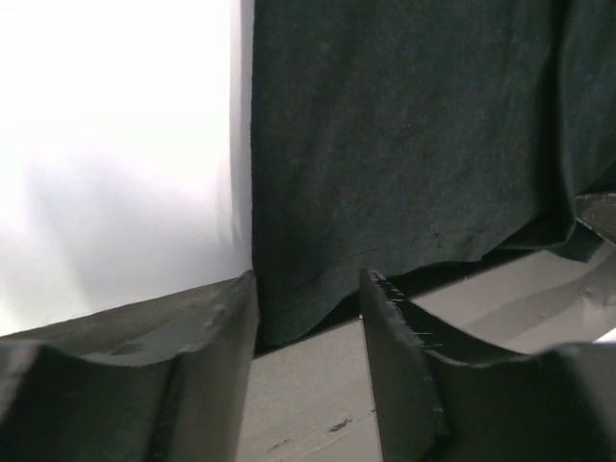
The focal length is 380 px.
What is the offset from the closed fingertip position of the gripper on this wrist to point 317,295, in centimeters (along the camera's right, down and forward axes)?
(0.6, 1.0, 1.1)

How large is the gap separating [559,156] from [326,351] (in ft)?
0.570

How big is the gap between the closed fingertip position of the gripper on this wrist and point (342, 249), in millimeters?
23

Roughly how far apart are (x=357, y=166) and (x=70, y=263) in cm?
10.7

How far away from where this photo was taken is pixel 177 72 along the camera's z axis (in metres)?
0.114

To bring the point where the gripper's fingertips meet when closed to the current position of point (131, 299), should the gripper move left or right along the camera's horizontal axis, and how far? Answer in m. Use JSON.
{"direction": "left", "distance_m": 0.058}

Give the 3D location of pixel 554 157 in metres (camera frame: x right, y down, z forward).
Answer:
(0.144, -0.041, 0.217)

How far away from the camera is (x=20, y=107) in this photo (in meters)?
0.099

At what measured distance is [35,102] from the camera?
0.100m

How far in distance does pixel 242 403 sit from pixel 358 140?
0.348ft

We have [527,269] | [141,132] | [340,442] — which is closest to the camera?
[141,132]

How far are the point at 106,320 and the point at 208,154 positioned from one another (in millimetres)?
65

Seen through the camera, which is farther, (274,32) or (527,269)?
(527,269)

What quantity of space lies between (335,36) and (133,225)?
0.095m

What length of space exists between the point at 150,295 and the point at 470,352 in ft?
0.344

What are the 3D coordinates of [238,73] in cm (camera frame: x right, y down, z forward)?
(-2.3, -5.0, 12.3)

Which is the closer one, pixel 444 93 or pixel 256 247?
pixel 256 247

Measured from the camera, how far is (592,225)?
25.3 centimetres

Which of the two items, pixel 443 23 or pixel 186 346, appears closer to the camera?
pixel 186 346

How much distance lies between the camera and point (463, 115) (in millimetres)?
177

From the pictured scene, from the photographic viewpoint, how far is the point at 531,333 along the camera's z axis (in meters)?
0.273

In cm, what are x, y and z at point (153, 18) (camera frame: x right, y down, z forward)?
(-4.4, -6.0, 10.7)

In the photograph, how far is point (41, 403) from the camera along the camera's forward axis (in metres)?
0.039

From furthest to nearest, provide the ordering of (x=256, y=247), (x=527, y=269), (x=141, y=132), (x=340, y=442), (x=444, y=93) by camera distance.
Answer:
1. (x=527, y=269)
2. (x=340, y=442)
3. (x=444, y=93)
4. (x=256, y=247)
5. (x=141, y=132)

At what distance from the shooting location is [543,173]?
0.720 feet

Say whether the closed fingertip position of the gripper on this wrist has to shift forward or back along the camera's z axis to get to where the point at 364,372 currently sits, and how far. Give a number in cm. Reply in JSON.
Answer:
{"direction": "forward", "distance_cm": 4.2}

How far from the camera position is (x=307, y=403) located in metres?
0.177
